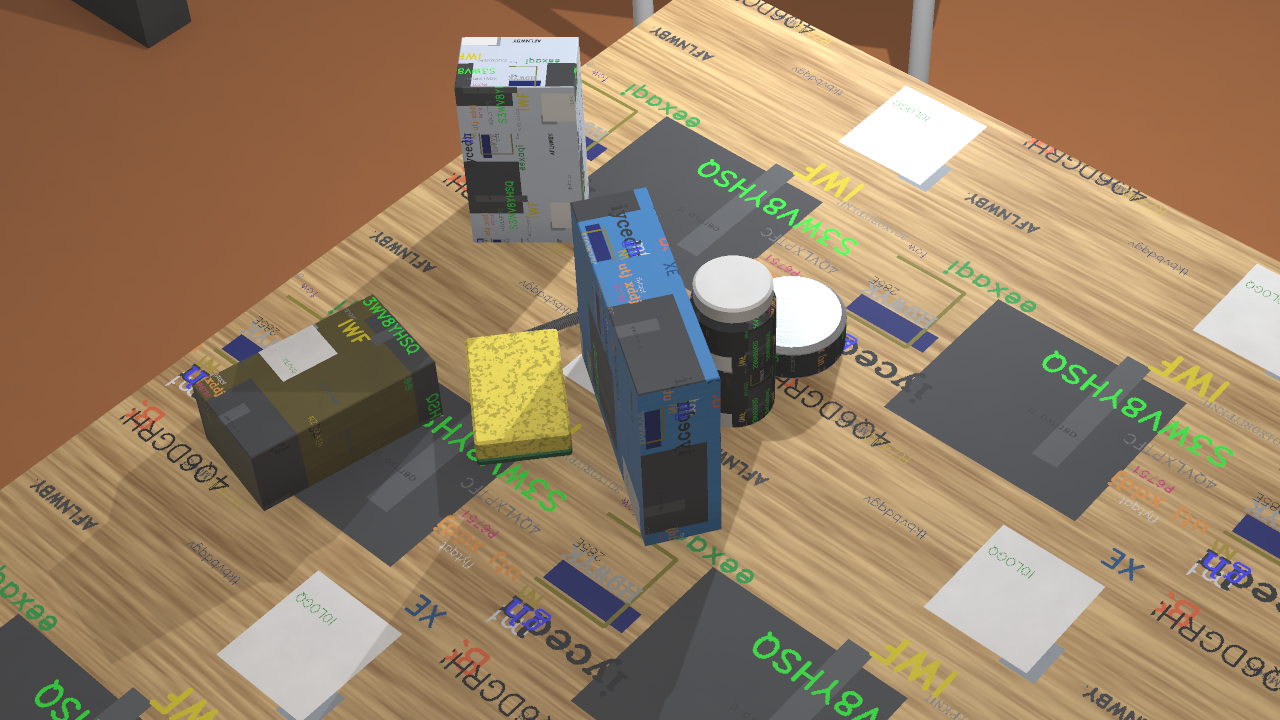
What distance separates the can near column 807, row 327 from the camera? Tell me briefly.
The depth is 5.5 ft.
distance camera the sponge near column 518, row 397
Tell me briefly.
5.4 ft from the camera.
Distance of the spot at pixel column 640, row 505 from the lens? Tell me briefly.
Roughly 5.1 ft.
How far does the sponge near column 518, row 397 sit from the can near column 807, row 327? Tell me briefly.
0.7 ft
Which is at a greater distance from the camera, the spot at pixel column 910, row 689 or the spot at pixel column 464, row 155? Tell me briefly.
The farther one is the spot at pixel column 464, row 155.
What is the depth value of the box near column 521, row 136? Tell me briefly.
5.6 ft or so.
